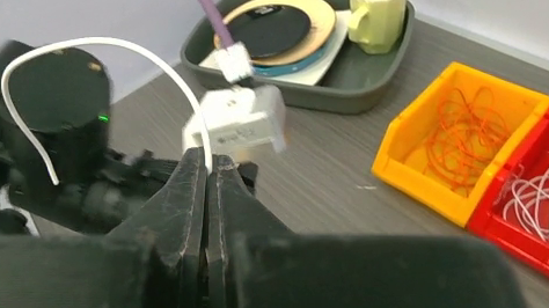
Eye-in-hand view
What would you say the width of the yellow bin at x=429, y=183 is?
12.2 centimeters
Work out how far the yellow bin at x=429, y=183 is from the camera's viewpoint.
50.7 centimeters
